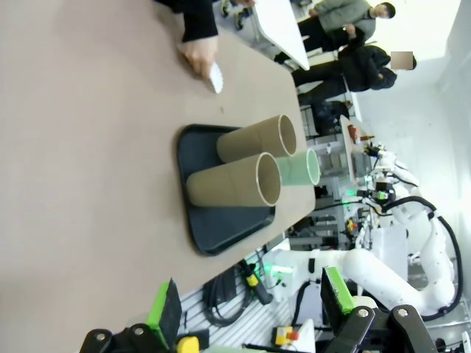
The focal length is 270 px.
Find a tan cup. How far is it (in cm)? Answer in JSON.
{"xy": [247, 182], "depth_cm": 40.5}
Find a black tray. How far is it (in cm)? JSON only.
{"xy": [216, 228], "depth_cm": 54.9}
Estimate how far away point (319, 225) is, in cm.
237.2
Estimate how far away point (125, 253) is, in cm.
36.8
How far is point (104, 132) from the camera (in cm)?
36.2
